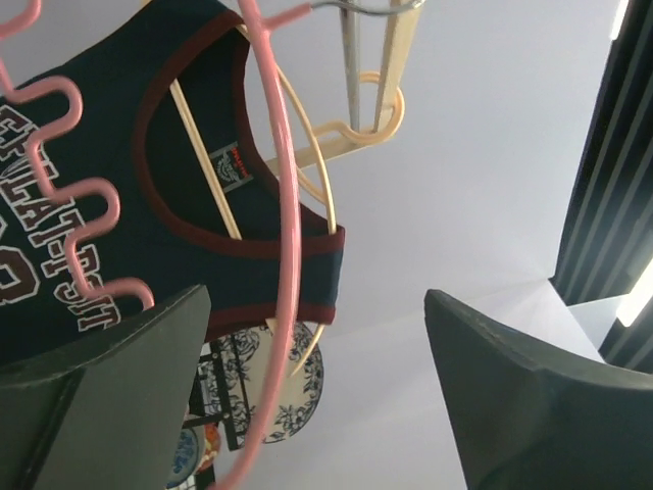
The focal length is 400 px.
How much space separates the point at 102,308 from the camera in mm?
421

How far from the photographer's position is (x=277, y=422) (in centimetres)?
64.8

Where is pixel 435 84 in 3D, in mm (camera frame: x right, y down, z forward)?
(182, -257, 621)

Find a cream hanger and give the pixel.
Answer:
(347,133)

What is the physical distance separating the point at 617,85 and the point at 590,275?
1410 mm

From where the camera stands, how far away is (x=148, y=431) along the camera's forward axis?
98mm

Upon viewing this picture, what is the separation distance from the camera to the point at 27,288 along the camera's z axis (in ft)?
1.34

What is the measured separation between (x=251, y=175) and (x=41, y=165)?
203mm

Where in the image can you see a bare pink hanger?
[290,255]

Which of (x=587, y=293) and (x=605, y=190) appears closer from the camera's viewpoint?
(x=605, y=190)

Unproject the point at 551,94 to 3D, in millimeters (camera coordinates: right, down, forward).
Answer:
(387, -256, 657)

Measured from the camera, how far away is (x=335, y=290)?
39.5 cm

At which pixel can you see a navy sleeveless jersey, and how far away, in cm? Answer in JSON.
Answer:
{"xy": [102, 204], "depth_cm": 39.2}

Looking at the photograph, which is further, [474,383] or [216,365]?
[216,365]

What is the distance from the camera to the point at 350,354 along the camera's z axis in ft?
3.45

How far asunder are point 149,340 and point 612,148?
122.67 inches

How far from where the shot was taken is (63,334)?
42.7 cm

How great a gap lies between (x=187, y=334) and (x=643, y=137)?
295.7cm

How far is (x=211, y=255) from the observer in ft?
1.29

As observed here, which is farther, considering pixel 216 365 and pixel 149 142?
pixel 216 365
